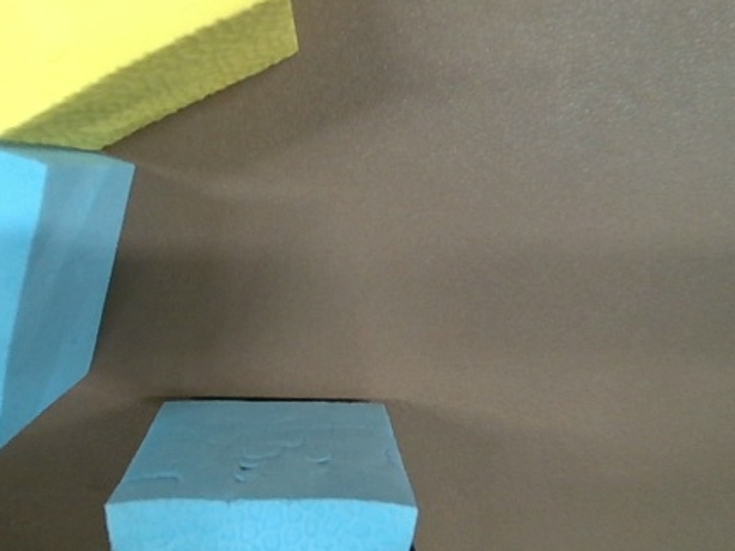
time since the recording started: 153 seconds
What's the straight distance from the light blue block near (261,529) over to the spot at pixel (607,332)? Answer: Approximately 4.5 in
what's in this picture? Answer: two light blue blocks and a yellow one, all partly cut off by the frame, on a plain brown surface.
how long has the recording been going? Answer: 153 seconds
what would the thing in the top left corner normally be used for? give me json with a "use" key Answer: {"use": "stacking, building or play"}
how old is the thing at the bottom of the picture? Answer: i can't tell its age from a photo.
